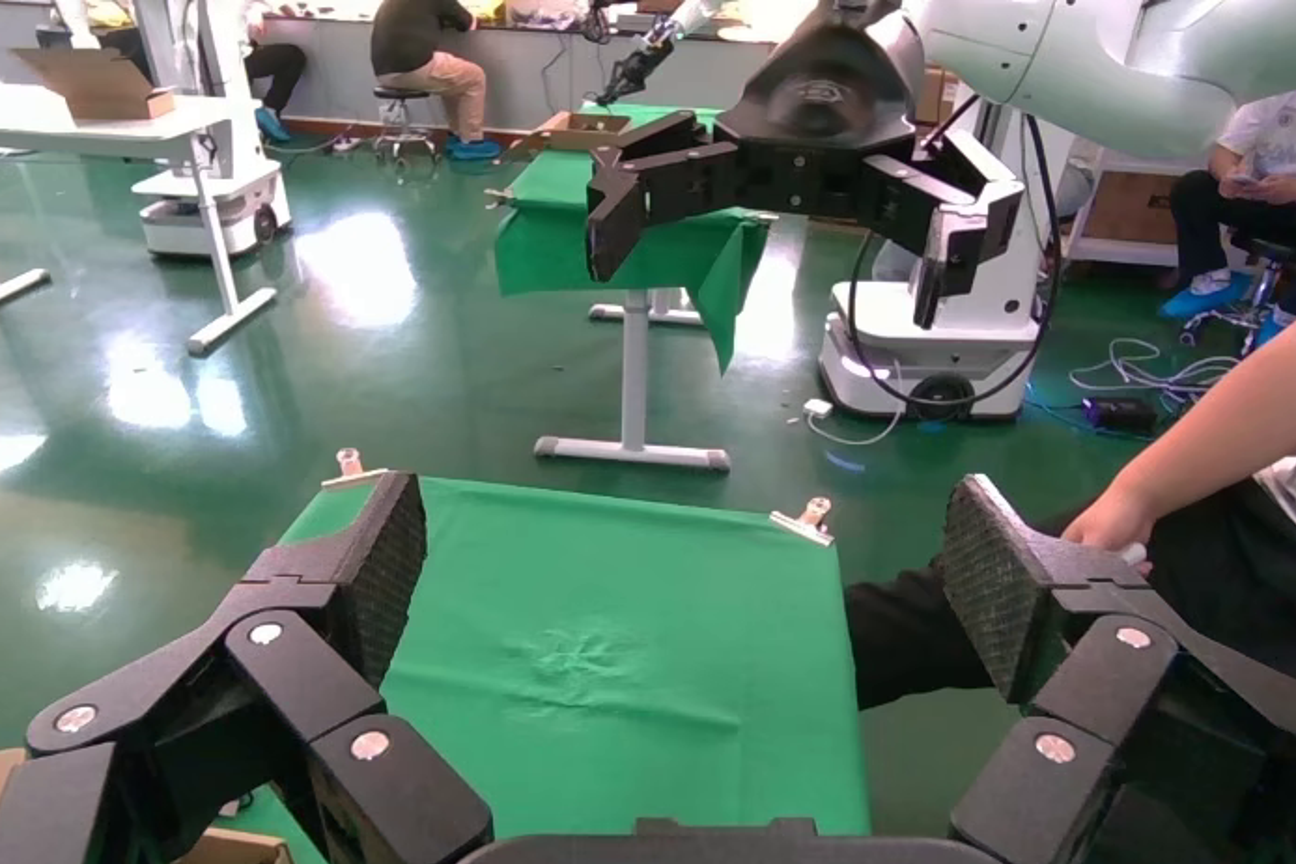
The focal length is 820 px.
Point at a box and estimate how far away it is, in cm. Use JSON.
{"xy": [101, 84], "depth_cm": 239.4}
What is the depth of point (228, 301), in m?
2.886
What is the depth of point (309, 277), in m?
3.303
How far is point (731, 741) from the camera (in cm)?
67.0
